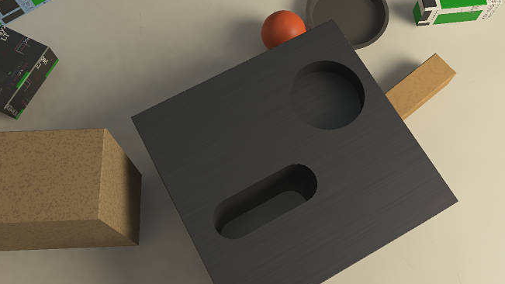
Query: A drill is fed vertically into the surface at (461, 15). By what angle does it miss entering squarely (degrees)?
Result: 90
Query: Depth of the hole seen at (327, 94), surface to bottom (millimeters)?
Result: 18
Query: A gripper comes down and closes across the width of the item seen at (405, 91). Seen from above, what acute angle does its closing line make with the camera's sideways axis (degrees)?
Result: 53
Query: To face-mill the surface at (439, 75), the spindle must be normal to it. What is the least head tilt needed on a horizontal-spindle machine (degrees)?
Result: 90
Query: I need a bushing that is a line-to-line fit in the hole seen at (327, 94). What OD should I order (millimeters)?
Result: 52
